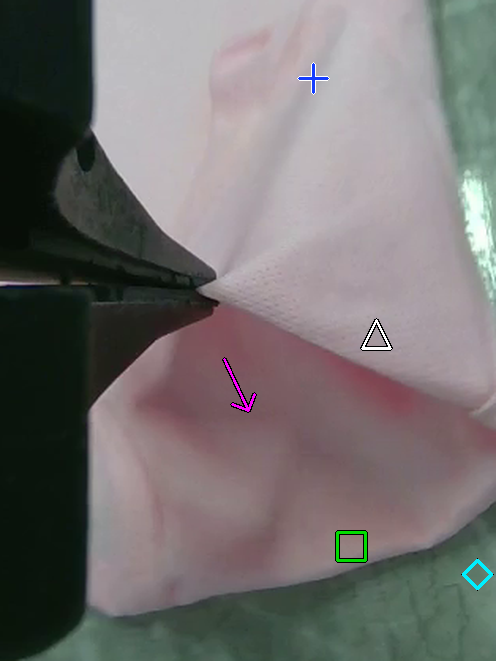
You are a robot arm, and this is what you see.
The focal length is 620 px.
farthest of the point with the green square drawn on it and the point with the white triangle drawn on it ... The point with the white triangle drawn on it.
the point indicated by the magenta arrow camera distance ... 8 inches.
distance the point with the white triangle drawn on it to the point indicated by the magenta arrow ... 2 inches.
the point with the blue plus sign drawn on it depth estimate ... 9 inches.
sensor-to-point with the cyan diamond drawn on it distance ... 6 inches.
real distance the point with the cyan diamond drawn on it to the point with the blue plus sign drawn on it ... 7 inches.
